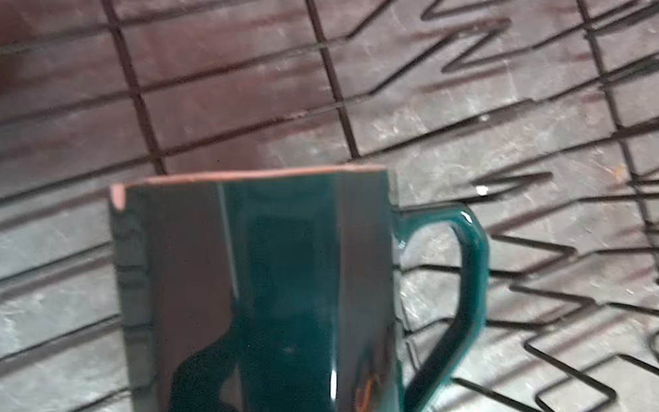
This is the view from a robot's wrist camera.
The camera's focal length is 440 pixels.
[INFO] the point at x=588, y=38 or the point at x=302, y=117 farther away: the point at x=588, y=38
[INFO] the point at x=492, y=68 camera depth: 241 millimeters
[INFO] farther object (the point at x=537, y=159 | the point at x=130, y=83): the point at x=537, y=159
